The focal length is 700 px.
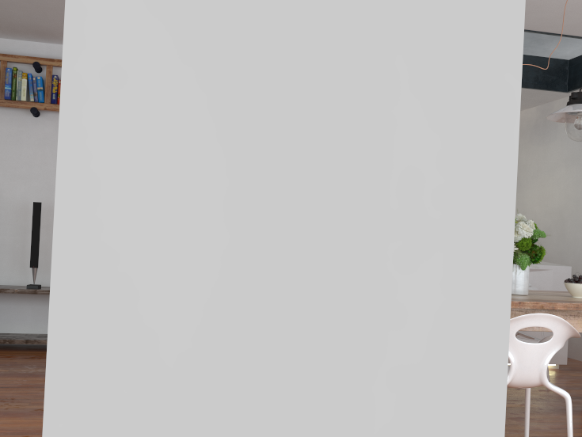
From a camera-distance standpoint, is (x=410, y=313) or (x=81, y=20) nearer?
(x=81, y=20)

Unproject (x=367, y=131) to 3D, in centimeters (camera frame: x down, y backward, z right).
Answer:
(-15, -121, 13)

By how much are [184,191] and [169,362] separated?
0.28 meters

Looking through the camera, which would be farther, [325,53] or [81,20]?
[325,53]

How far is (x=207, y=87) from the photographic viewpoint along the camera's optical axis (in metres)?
1.14

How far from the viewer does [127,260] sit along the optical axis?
1.11 meters

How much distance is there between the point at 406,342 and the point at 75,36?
2.44ft

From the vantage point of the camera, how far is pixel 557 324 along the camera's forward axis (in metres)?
3.02

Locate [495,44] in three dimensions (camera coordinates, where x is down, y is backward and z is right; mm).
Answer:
(-310, -1267, 364)

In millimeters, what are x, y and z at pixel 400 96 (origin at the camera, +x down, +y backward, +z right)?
(-210, -1222, 189)

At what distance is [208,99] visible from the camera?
114 cm

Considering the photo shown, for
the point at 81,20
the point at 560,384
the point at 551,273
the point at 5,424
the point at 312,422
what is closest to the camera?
the point at 81,20

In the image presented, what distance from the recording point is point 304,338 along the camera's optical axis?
1.17 meters

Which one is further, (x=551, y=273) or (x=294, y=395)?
(x=551, y=273)

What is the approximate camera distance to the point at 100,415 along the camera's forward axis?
1093 millimetres

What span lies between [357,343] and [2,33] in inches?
209

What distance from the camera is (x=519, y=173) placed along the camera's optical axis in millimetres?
7659

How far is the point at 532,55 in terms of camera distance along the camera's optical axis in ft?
21.7

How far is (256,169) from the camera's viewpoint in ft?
3.81

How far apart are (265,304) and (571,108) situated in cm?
323

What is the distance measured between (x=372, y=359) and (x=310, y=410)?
0.45 ft

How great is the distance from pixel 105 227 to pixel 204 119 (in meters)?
0.24

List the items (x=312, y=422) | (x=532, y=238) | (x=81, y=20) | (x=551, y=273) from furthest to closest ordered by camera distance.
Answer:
(x=551, y=273) > (x=532, y=238) > (x=312, y=422) > (x=81, y=20)
